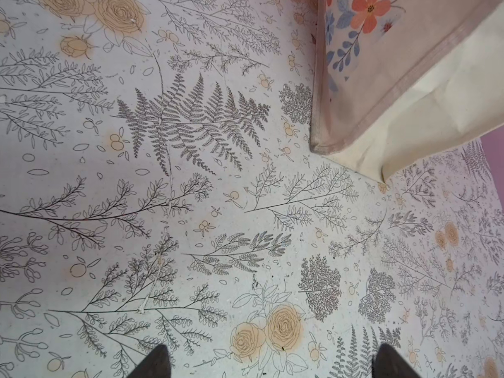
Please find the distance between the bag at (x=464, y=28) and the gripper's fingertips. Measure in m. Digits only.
0.26
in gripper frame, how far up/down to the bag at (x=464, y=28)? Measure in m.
0.10 up
